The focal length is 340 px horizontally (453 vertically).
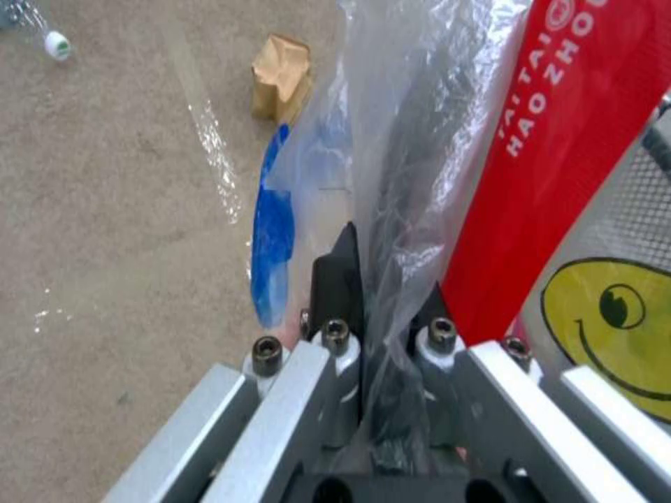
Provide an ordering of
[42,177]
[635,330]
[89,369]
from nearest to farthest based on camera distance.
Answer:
1. [635,330]
2. [89,369]
3. [42,177]

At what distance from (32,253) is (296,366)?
0.561 m

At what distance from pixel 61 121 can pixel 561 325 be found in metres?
0.691

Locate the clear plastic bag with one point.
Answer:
(412, 139)

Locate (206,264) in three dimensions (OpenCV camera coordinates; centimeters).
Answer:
(-20.7, 1.9, 54.3)

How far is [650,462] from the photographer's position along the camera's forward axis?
6.1 centimetres

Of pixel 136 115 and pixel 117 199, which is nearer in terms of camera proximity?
pixel 117 199

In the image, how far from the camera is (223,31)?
2.416 ft

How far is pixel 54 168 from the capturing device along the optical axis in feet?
1.676

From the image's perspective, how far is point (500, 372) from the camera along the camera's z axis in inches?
2.94

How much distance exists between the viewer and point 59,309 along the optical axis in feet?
1.475

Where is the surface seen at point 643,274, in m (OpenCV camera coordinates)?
(0.153, 0.010, 0.168)

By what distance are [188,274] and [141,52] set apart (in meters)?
0.360

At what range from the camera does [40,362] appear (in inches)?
16.62

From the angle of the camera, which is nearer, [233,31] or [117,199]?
[117,199]

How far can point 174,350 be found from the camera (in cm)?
48.3

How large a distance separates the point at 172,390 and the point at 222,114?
0.391 meters

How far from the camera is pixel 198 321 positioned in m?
0.508
